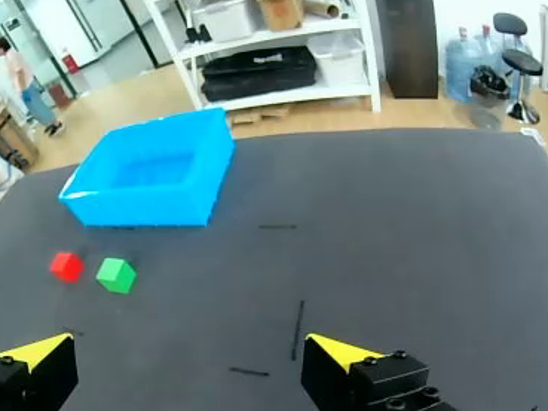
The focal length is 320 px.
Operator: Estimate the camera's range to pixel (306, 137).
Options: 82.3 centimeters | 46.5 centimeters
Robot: 46.5 centimeters
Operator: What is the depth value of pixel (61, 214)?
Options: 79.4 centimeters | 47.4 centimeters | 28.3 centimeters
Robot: 47.4 centimeters
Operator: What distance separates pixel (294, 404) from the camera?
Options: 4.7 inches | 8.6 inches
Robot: 8.6 inches
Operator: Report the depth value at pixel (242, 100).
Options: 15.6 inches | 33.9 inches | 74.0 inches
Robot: 74.0 inches
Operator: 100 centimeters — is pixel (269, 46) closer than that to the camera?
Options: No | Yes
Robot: No
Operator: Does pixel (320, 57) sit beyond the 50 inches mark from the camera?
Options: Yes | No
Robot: Yes
